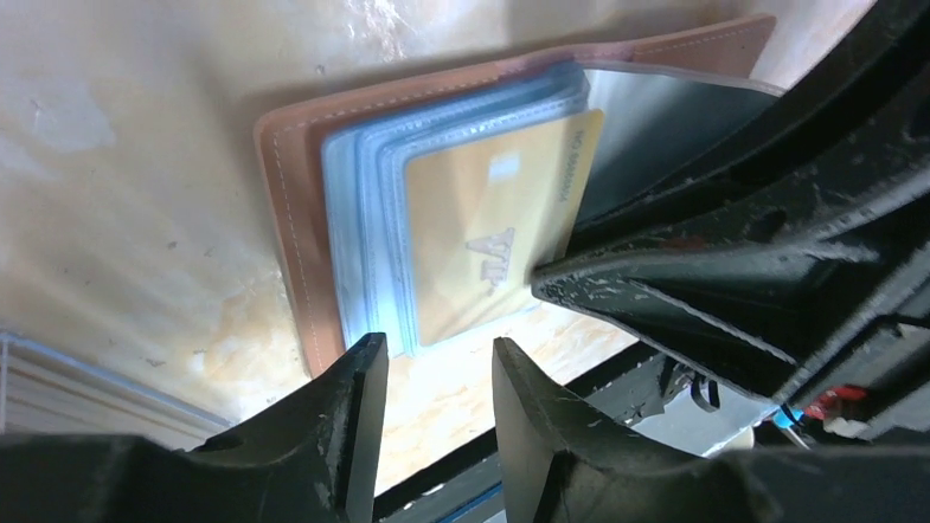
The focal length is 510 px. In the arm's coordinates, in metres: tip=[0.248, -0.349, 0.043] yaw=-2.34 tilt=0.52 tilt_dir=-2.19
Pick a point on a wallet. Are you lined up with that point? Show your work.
Wallet: at (718, 50)
Where the gripper would land: (406, 308)
Offset right in the picture ~ 0.115 m
Offset up in the picture ~ 0.057 m
Picture right, in the arm's axes = (cos(yaw), sin(yaw)) = (cos(-2.34), sin(-2.34)) = (-0.696, -0.718)
Picture up, in the arm's axes = (-sin(yaw), cos(yaw)) = (0.718, -0.696)
Move = offset right * picture right + offset up * picture up = 0.115 * (-0.696, -0.718) + 0.057 * (0.718, -0.696) = (-0.039, -0.122) m
Goal = tip + move = (0.248, -0.349) + (-0.039, -0.122) = (0.209, -0.471) m
Distance to move = sqrt((-0.039)**2 + (-0.122)**2) = 0.128 m
Lined up (within 0.02 m)? 0.128 >= 0.02, so no
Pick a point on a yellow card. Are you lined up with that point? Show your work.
Yellow card: at (495, 189)
Where the gripper would land: (406, 308)
Offset right in the picture ~ 0.027 m
Offset up in the picture ~ 0.038 m
Picture right, in the arm's axes = (cos(yaw), sin(yaw)) = (cos(-2.34), sin(-2.34)) = (-0.696, -0.718)
Picture up, in the arm's axes = (-sin(yaw), cos(yaw)) = (0.718, -0.696)
Move = offset right * picture right + offset up * picture up = 0.027 * (-0.696, -0.718) + 0.038 * (0.718, -0.696) = (0.008, -0.046) m
Goal = tip + move = (0.248, -0.349) + (0.008, -0.046) = (0.256, -0.395) m
Distance to move = sqrt(0.008**2 + (-0.046)**2) = 0.047 m
Lined up (within 0.02 m)? 0.047 >= 0.02, so no
